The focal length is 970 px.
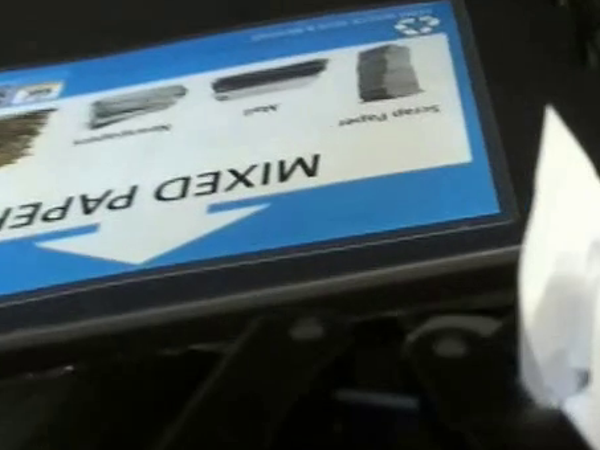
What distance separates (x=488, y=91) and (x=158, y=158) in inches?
5.92

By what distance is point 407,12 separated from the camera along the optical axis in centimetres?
52.3

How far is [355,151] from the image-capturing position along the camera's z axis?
0.412m

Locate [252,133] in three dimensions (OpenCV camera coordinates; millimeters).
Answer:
(-21, -42, 444)

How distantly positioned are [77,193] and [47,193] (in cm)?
1.5

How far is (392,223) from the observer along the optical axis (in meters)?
0.366

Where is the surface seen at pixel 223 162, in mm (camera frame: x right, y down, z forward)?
(-32, -28, 429)

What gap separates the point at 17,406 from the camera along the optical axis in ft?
1.691

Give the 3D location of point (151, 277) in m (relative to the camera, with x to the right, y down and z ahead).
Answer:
(-0.053, 0.019, 0.373)

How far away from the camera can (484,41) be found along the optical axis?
475 mm

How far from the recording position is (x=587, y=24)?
0.406 m

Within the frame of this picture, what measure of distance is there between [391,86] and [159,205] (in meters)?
0.123

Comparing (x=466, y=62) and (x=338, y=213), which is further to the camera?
(x=466, y=62)

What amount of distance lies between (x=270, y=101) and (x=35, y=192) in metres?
0.112

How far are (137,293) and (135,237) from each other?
1.35 inches

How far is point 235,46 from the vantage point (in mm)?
532

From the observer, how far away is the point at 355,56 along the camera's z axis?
1.610 ft

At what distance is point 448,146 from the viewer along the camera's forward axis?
1.313 feet

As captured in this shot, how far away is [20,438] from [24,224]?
0.486 feet
